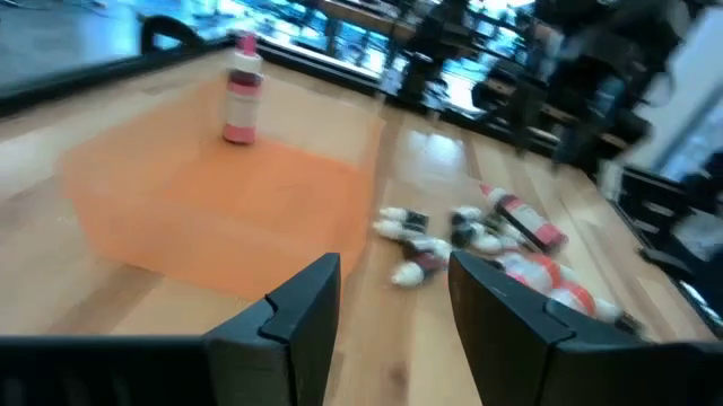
Input: How far are you from the white cap seen at (246, 61)? Measure from the fingertips. Measure in centimeters.
Output: 32.7 centimetres.
